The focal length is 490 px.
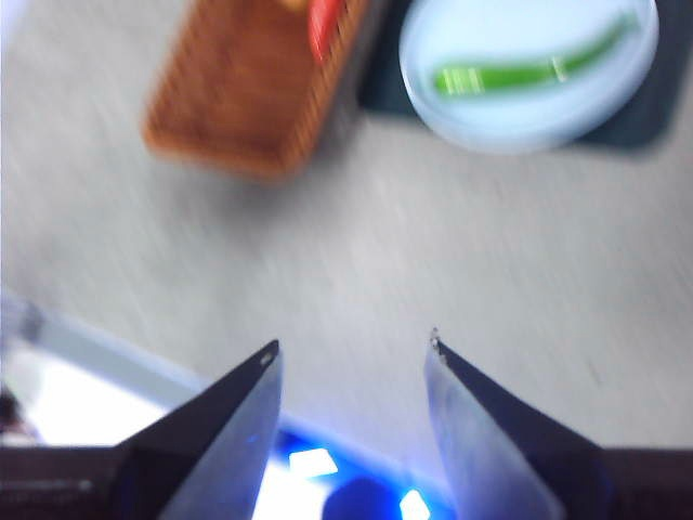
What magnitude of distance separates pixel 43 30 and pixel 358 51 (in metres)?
0.495

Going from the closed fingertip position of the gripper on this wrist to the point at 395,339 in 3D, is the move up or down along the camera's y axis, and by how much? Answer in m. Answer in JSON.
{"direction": "down", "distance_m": 0.040}

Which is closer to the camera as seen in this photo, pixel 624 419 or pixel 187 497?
pixel 187 497

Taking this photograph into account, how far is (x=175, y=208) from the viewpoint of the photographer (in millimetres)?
535

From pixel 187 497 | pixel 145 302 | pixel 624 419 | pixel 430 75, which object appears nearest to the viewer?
pixel 187 497

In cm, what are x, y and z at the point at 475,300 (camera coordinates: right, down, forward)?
(9.9, 3.5, 40.2)

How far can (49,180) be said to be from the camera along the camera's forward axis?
0.616m

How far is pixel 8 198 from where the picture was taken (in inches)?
25.09

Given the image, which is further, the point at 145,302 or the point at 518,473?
the point at 145,302

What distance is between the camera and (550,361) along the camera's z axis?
0.373m

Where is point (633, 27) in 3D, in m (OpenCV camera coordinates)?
(0.218, -0.180, 0.382)

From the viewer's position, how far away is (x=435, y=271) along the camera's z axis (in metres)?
0.419

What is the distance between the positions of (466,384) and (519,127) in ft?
1.173

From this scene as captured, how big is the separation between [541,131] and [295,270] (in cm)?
24.9

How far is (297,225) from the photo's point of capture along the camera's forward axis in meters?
0.476

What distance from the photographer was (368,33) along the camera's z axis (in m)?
0.491

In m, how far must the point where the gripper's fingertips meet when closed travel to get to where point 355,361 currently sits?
0.311

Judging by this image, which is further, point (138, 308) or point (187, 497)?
point (138, 308)

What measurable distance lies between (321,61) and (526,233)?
0.261m

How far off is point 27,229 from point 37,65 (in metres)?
0.240

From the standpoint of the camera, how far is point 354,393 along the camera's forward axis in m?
0.423

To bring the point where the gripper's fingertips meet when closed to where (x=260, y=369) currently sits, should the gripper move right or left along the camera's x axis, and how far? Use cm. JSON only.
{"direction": "left", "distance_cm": 2.2}

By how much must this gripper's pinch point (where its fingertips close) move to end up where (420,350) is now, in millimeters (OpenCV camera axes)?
(54, 48, 287)

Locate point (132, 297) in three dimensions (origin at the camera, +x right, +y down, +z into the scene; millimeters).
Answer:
(-241, 42, 531)

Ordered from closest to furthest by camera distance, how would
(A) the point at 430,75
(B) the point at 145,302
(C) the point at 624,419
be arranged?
(C) the point at 624,419
(A) the point at 430,75
(B) the point at 145,302

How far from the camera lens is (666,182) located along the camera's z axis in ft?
1.213

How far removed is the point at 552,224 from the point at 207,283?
332mm
